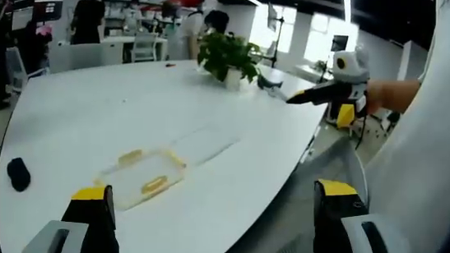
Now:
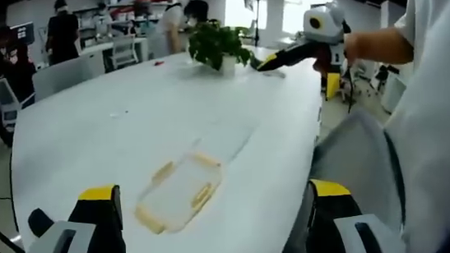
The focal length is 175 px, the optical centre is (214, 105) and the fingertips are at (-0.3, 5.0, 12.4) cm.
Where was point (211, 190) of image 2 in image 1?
[166, 184]
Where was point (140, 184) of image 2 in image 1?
[108, 162]
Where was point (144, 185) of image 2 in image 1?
[110, 164]
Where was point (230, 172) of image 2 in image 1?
[194, 173]
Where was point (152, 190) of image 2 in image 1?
[116, 171]
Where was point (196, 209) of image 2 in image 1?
[146, 196]
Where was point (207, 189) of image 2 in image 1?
[161, 181]
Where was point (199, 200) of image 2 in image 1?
[150, 189]
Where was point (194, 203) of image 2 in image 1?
[144, 190]
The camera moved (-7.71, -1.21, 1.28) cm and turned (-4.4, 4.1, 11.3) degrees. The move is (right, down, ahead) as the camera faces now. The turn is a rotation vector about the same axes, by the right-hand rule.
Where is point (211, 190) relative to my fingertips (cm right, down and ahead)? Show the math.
Match in image 1: (166, 184)
Lens distortion: noticeable, but triangulation still works here
Without the rotation = (166, 184) rotated by (4.4, -4.1, -11.3) degrees = (169, 179)
Parallax in x = 169 - 211 = -42 px
Pixels from centre = 169 - 214 = -45 px
Depth = (focal length × move right - pixels from centre × move ahead) / parallax = (175 × (-7.71) - (-45) × 1.28) / (-42) = (-1349.25 - (-57.6)) / (-42) = -1291.65 / (-42) = 30.8 cm
Right of the camera ≈ -0.6 cm
Down from the camera ≈ 16.6 cm
Offset = (right, down, depth) - fingertips = (-0.6, 16.6, 30.8) - (-0.3, 5.0, 12.4) = (-0.3, 11.6, 18.4) cm
Between the fingers? no
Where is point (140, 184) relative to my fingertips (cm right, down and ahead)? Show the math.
Match in image 1: (108, 162)
Lens distortion: too large to triangulate
Estimated depth ≈ 31.5 cm
Right of the camera ≈ -15.5 cm
Down from the camera ≈ 16.6 cm
Offset = (right, down, depth) - fingertips = (-15.5, 16.6, 31.5) - (-0.3, 5.0, 12.4) = (-15.2, 11.6, 19.1) cm
Between the fingers? no
